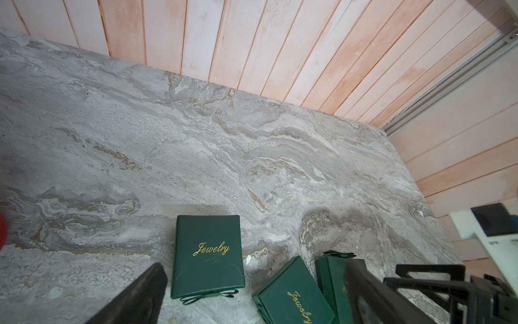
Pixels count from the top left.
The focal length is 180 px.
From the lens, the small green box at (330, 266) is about 0.281 m away.
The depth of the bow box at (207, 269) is 0.214 m.
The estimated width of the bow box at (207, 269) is 0.082 m.
